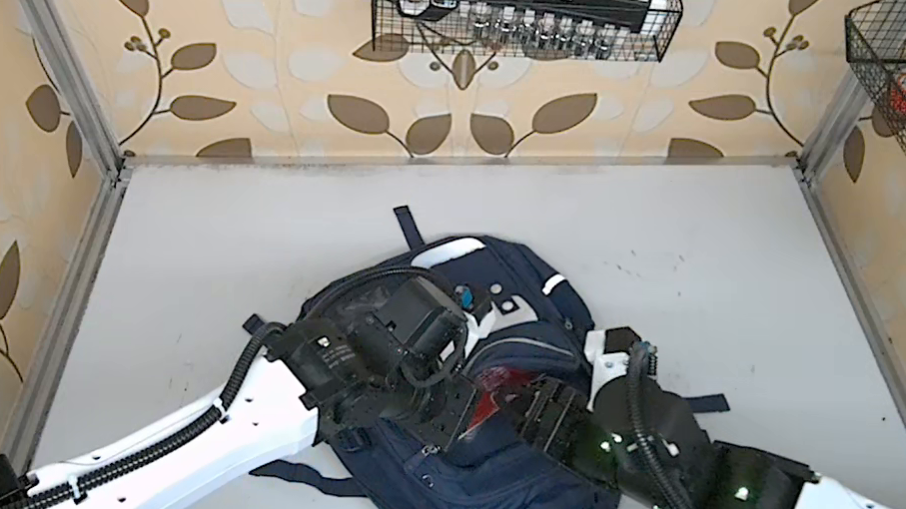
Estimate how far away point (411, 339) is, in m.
0.582
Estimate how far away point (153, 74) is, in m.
1.142
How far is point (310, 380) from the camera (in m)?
0.527
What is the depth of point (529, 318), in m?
0.941
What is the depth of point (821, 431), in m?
0.916
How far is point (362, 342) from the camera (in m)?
0.596
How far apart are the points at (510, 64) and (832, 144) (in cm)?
55.3
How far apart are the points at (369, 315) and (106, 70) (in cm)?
76.9
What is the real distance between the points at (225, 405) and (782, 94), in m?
1.026
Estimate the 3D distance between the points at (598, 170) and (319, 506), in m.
0.699
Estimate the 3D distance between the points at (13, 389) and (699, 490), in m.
0.893
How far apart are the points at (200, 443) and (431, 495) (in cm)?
37.8
